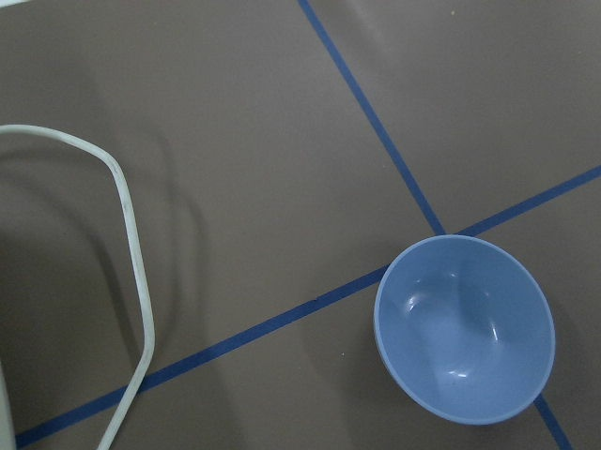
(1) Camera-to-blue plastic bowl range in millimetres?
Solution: 320 mm
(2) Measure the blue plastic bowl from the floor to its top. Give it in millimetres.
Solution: 38 mm
